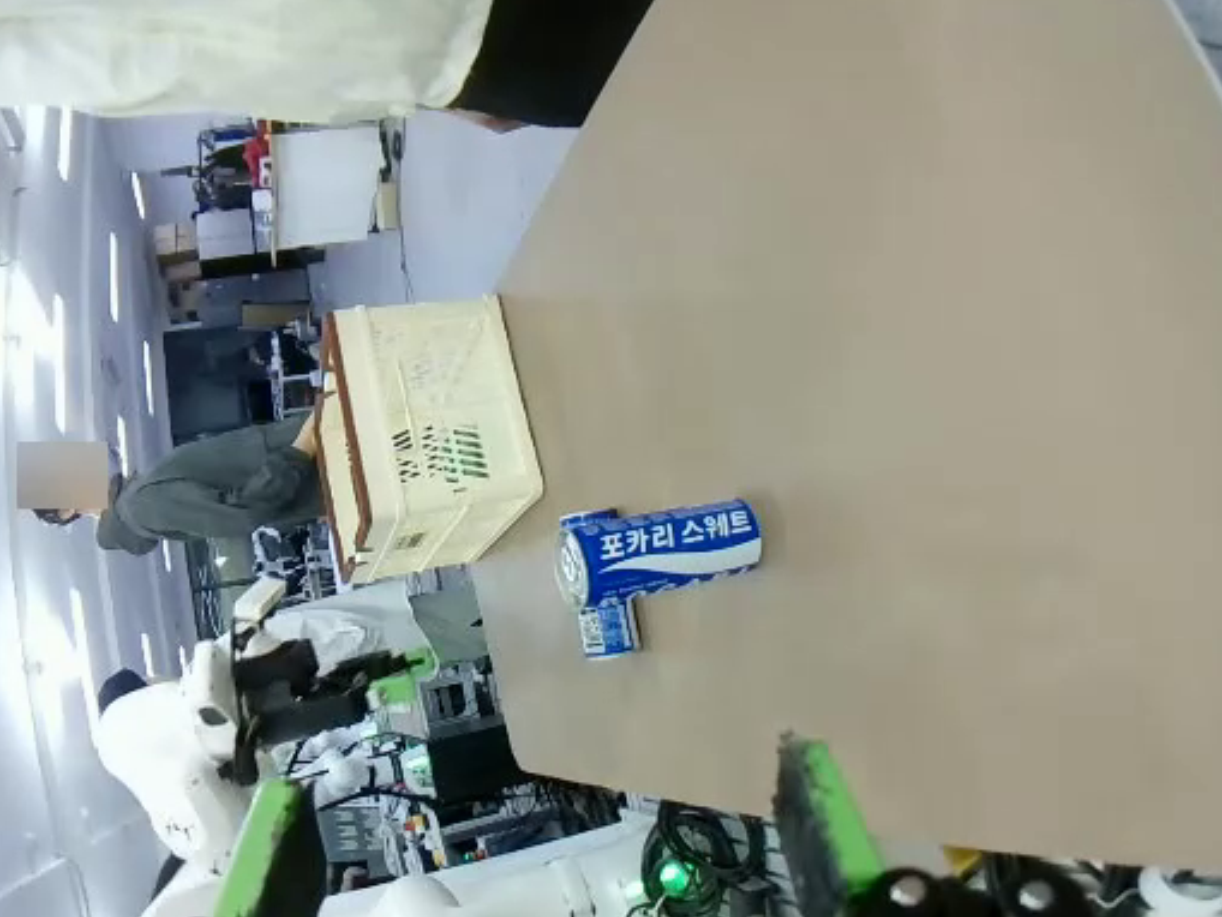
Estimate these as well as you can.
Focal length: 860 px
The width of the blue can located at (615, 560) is 4.8 cm.
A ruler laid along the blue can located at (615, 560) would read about 13.8 cm.
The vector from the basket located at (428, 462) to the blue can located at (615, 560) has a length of 42.7 cm.
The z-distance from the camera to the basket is 91.7 cm.
